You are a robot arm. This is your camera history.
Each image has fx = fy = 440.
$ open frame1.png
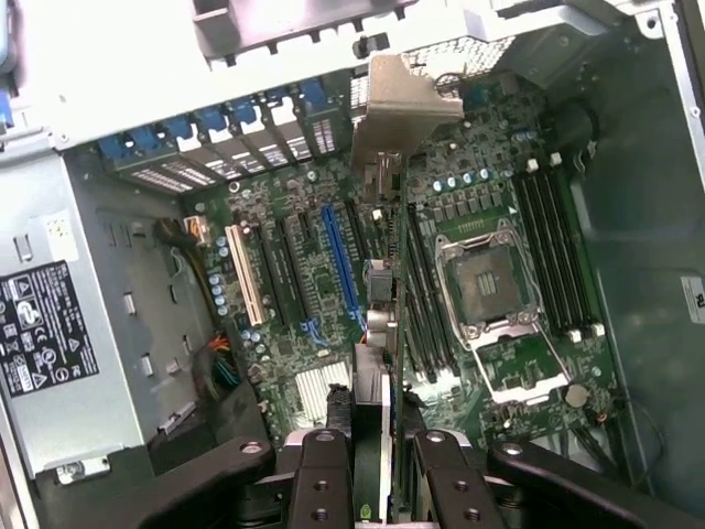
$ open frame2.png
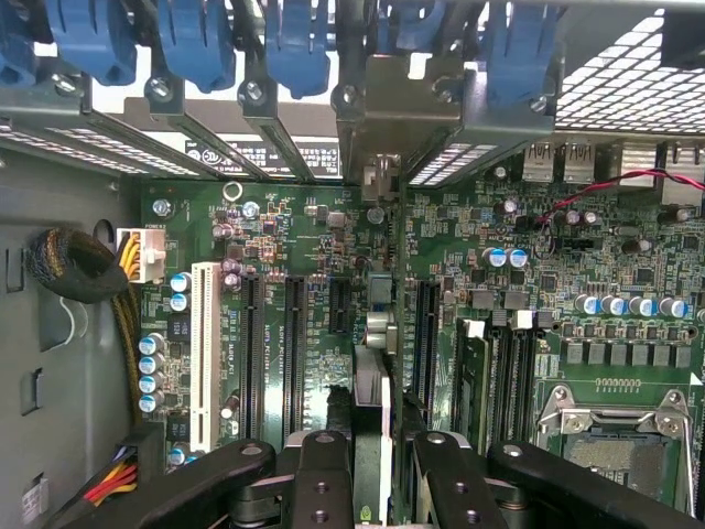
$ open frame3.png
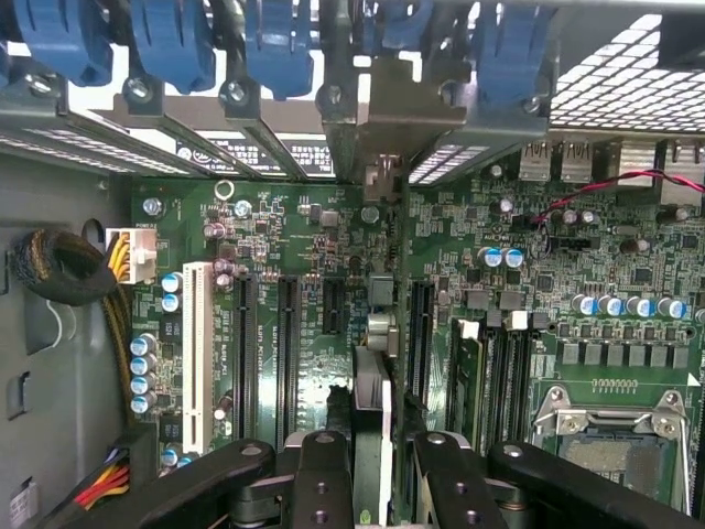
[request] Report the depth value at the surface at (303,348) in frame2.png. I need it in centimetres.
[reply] Depth: 20.6 cm.
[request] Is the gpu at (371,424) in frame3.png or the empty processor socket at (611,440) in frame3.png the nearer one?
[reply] That's the gpu.
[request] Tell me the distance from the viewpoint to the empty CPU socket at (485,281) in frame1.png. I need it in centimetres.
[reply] Roughly 37.2 cm.
